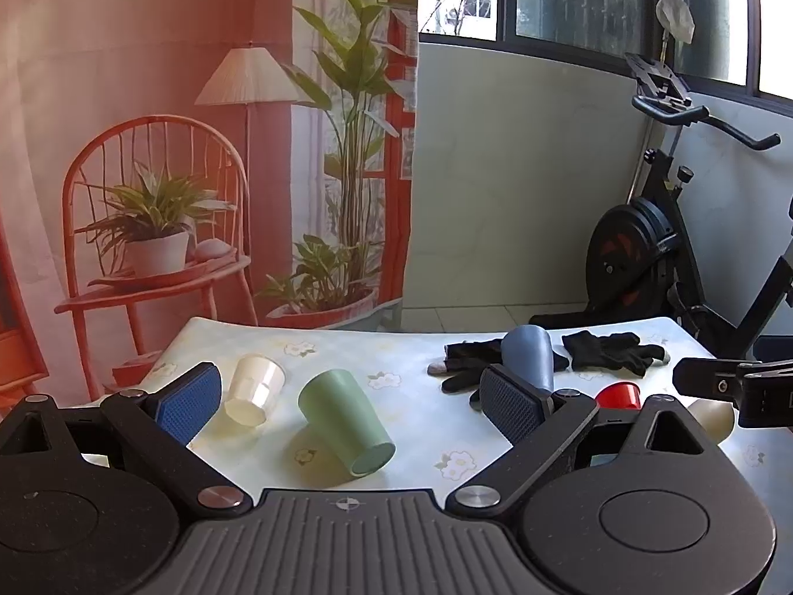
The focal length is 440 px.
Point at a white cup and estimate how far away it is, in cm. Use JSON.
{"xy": [255, 391], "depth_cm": 45.4}
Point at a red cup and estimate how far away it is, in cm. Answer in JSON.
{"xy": [620, 395], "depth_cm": 42.0}
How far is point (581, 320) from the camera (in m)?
1.484
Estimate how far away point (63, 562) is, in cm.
3.8
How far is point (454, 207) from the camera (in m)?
1.502
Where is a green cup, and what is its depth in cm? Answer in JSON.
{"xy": [347, 423], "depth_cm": 40.6}
